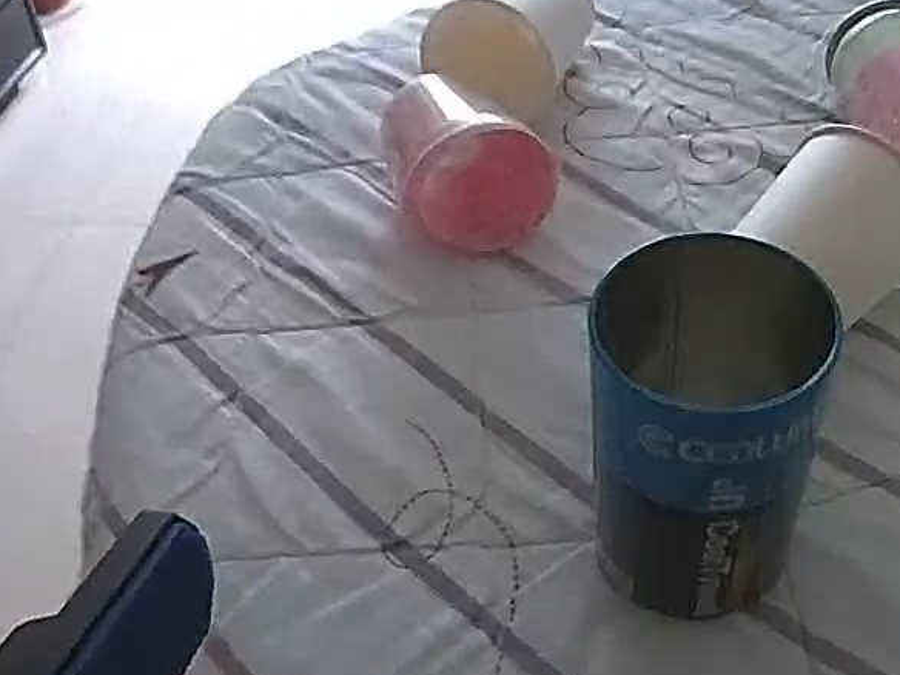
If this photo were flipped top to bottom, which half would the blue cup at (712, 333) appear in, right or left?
Right
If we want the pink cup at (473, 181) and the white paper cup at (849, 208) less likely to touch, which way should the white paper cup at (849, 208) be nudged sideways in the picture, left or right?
Right
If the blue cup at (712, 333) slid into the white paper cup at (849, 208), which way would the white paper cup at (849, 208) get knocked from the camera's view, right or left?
Right
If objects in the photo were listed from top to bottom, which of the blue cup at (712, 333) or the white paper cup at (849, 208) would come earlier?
The white paper cup
